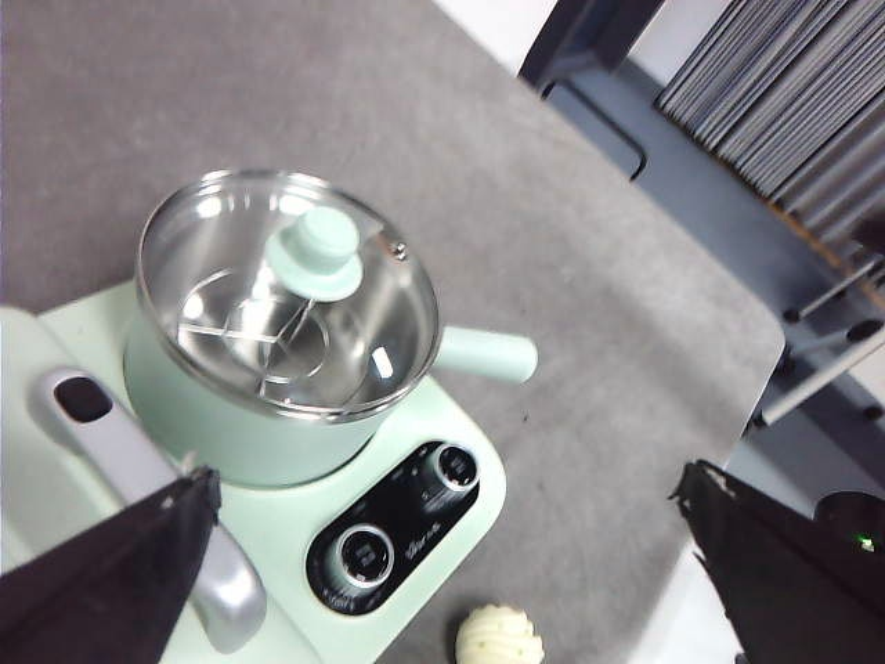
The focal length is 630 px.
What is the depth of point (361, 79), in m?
0.741
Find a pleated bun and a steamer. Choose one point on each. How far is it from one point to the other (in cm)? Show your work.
Pleated bun: at (499, 635), depth ≈ 38.9 cm
Steamer: at (284, 325), depth ≈ 35.6 cm
Difference in the image plane ≈ 22.8 cm
Depth difference = 38.9 − 35.6 = 3.3 cm
Straight-line distance = √(difference in the image plane² + depth difference²) = √(22.8² + 3.3²) = 23.0 cm
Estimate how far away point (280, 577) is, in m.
0.324
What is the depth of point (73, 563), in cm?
8.6
